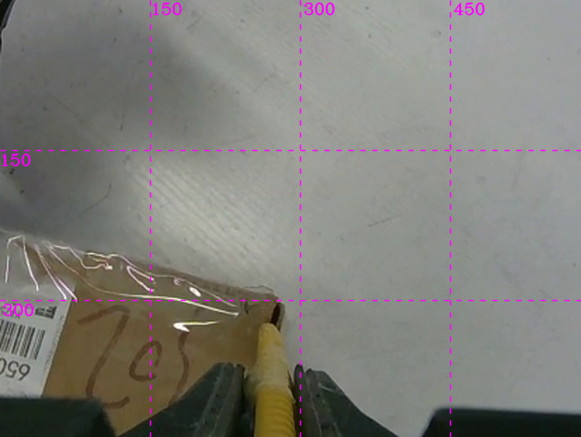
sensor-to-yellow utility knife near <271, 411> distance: 11.2 cm
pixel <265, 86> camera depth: 27.5 cm
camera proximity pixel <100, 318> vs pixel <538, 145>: pixel <100, 318>
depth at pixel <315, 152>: 27.7 cm
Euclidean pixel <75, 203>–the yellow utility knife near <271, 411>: 18.1 cm
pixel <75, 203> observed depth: 25.7 cm
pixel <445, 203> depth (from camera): 28.6 cm
